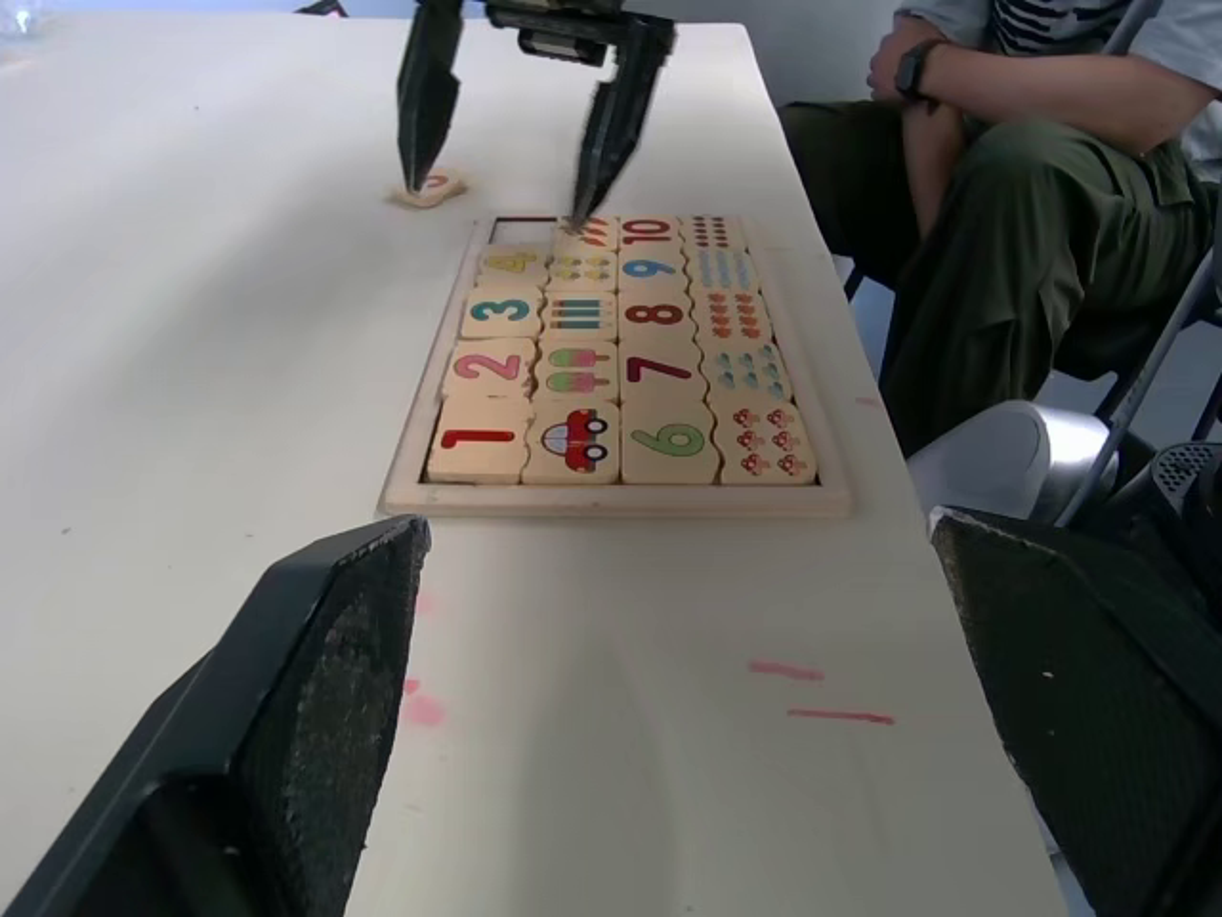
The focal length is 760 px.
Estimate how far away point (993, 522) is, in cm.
9.2
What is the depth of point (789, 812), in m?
0.15
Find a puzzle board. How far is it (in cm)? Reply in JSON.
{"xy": [617, 373], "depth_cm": 26.1}
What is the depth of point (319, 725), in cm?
6.7
